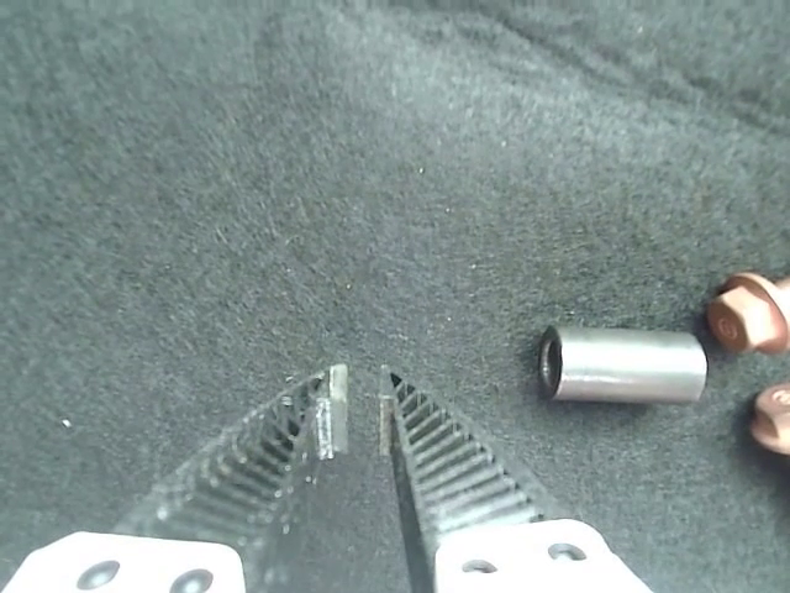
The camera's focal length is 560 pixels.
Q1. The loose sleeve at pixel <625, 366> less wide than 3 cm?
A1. Yes.

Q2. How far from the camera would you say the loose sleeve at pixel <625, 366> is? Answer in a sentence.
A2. The distance between the lens and the loose sleeve at pixel <625, 366> is 4.6 in.

